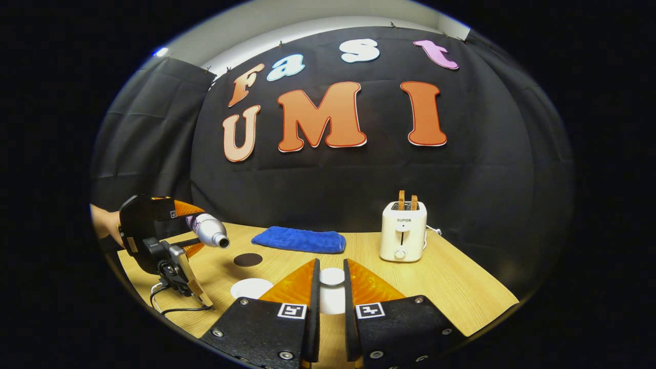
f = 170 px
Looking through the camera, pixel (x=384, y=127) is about 48.5 centimetres away.
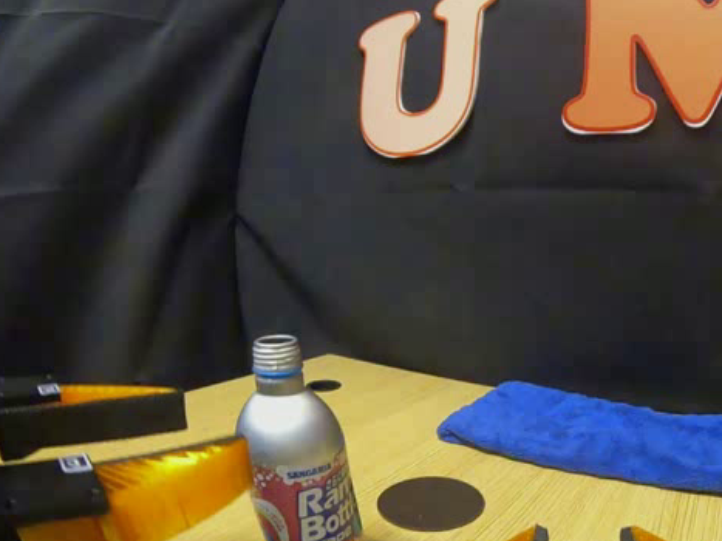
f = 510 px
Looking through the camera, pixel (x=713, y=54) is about 37.5 centimetres away.
